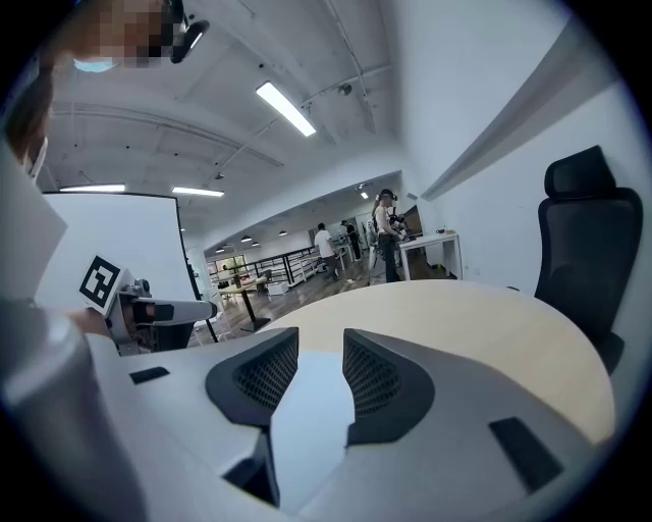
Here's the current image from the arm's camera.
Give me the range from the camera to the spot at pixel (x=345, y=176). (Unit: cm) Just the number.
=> 315.4
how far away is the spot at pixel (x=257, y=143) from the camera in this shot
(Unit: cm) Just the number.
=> 264.4
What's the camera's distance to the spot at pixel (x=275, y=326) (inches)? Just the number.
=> 24.4
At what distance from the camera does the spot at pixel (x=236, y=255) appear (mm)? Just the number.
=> 5694
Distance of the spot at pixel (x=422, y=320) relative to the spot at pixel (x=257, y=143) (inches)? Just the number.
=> 148.4
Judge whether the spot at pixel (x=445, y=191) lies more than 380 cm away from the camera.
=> no
